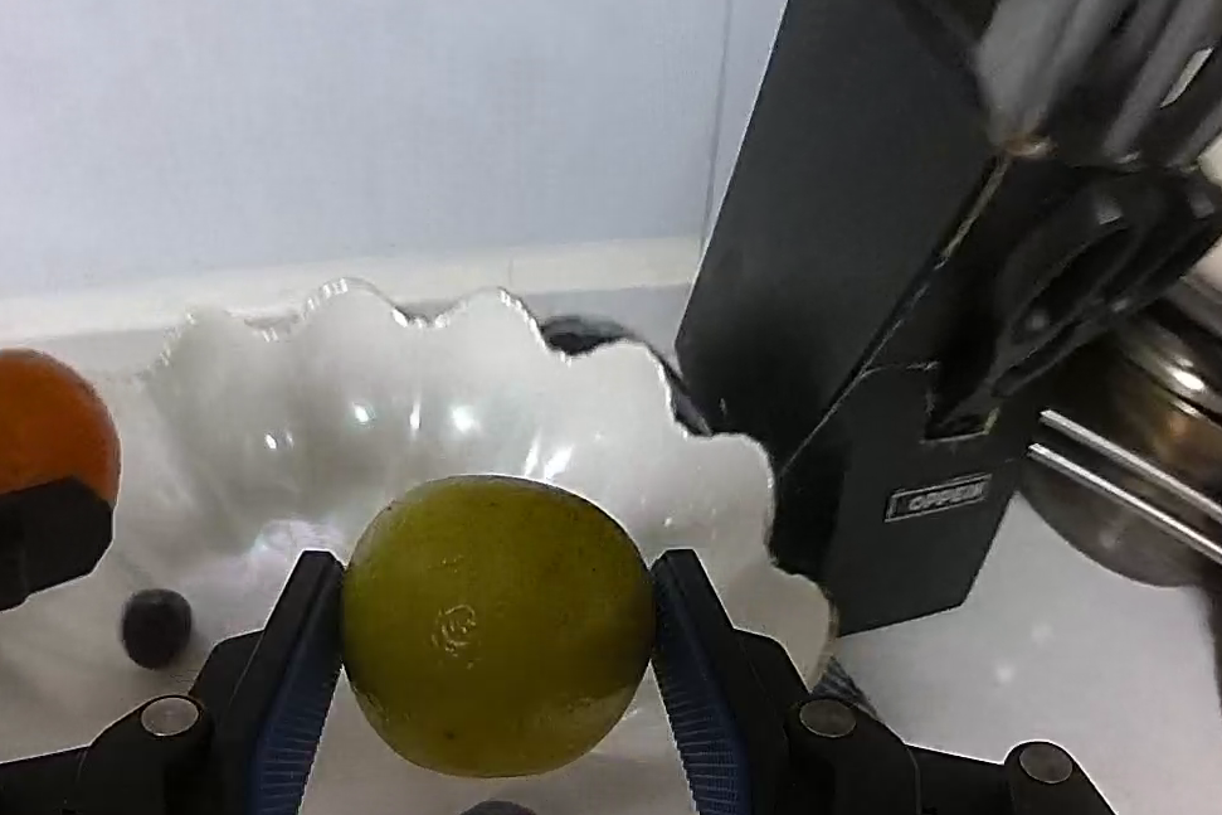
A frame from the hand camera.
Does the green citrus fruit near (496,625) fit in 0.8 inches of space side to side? No.
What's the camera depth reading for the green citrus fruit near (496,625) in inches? 3.9
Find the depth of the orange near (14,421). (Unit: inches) 5.0
